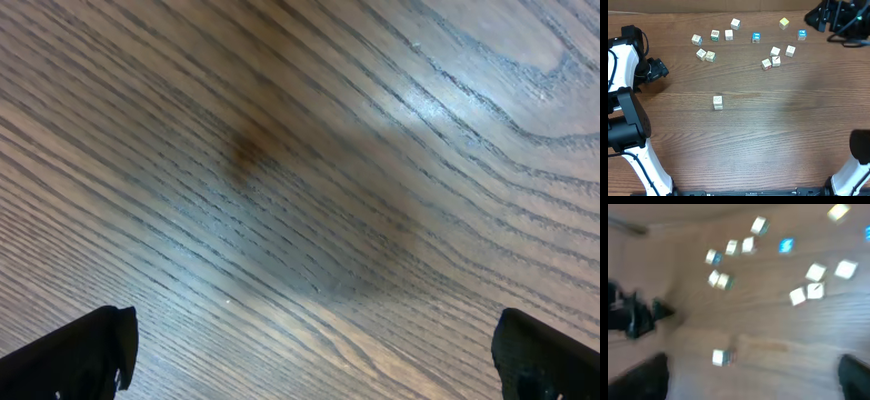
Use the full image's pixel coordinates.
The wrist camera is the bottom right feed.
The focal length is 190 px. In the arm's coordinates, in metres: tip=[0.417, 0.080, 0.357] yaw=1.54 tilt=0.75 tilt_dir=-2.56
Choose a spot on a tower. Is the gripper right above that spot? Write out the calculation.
Tower: at (721, 357)
Going straight down, the gripper lands at: (839, 333)
Gap right in the image ≈ -0.285 m
Gap up in the image ≈ -0.070 m
Image right, in the arm's axes = (cos(yaw), sin(yaw)) = (cos(1.54), sin(1.54)) = (0.031, 1.000)
Image up, in the arm's axes = (-sin(yaw), cos(yaw)) = (-1.000, 0.031)
Move = gap right × image right + gap up × image up = -0.285 × (0.031, 1.000) + (-0.070) × (-1.000, 0.031) = (0.061, -0.287) m
Goal = tip + move = (0.417, 0.080) + (0.061, -0.287) = (0.478, -0.207) m
Length of the move = √(0.061² + (-0.287)²) = 0.293 m
Lined up (within 0.02 m)? 0.293 ≥ 0.02, so no
